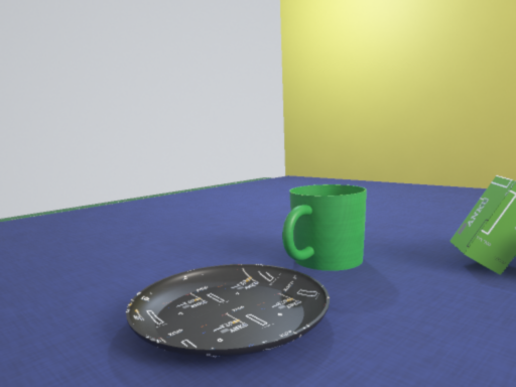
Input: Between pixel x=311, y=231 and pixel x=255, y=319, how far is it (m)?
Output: 0.131
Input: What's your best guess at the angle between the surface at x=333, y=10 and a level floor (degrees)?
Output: 90
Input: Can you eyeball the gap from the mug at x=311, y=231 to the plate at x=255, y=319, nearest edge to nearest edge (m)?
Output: 0.016
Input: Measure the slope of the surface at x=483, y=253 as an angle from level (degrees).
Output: 90
